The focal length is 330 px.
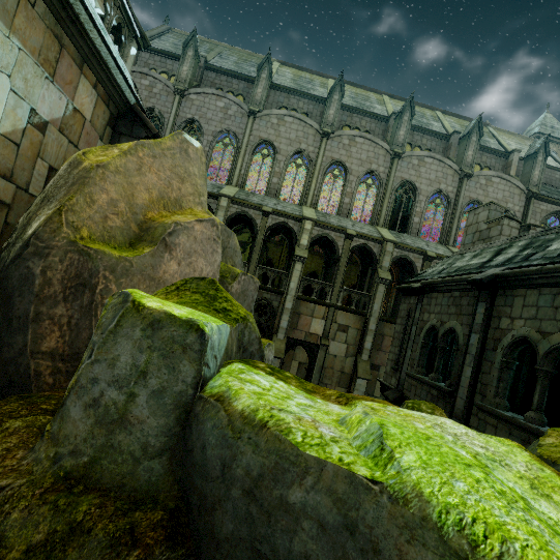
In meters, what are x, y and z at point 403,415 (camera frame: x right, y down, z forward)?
(0.84, 0.93, 2.24)

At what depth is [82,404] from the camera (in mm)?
2120

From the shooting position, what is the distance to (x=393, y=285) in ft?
89.0

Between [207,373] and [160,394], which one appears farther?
[207,373]

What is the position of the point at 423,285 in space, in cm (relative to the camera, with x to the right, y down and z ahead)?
(540, 21, 1256)

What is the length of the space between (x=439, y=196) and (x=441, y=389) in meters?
22.5

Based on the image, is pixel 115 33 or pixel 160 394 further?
pixel 115 33

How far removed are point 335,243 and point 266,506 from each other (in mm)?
23033

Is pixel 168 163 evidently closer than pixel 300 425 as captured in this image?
No

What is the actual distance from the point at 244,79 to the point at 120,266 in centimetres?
3195

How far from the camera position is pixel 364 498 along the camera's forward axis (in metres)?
1.31

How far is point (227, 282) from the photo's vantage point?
6275 millimetres

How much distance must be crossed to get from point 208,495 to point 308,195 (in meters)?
26.0

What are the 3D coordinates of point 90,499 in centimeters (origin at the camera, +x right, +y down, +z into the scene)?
(-107, 124, 181)

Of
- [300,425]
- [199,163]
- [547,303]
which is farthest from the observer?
[547,303]

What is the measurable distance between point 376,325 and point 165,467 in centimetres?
2235

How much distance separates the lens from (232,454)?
1.72m

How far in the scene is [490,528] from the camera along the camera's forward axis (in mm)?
1115

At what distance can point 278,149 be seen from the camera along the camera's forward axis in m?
26.9

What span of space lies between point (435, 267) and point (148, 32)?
3443cm

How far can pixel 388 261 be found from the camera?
77.3ft

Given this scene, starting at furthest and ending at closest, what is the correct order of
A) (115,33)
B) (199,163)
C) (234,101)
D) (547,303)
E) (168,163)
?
1. (234,101)
2. (115,33)
3. (547,303)
4. (199,163)
5. (168,163)

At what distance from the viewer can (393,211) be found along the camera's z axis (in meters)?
41.1
